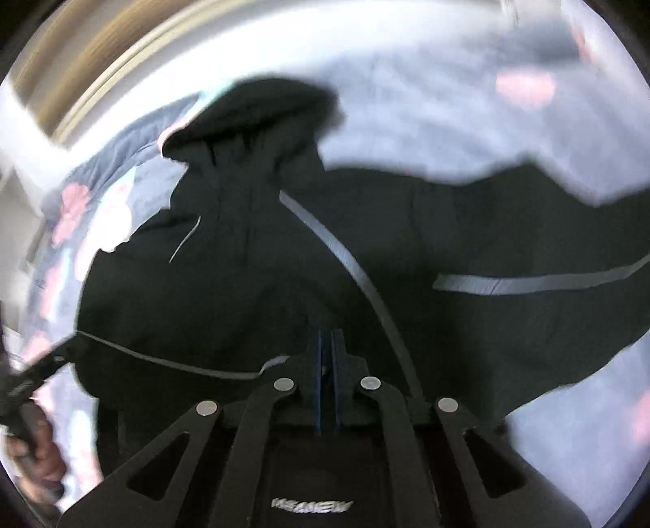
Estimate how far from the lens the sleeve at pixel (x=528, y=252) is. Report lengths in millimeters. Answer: 166 millimeters, roughly.
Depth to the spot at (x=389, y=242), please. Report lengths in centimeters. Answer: 23.0 centimeters, roughly.
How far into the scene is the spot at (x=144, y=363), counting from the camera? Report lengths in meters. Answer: The depth is 0.237 meters.
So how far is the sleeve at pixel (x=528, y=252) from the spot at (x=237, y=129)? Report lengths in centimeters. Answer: It's about 39.9 centimeters.
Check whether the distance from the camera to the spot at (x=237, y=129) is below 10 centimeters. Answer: Nope
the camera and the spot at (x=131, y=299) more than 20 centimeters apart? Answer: Yep
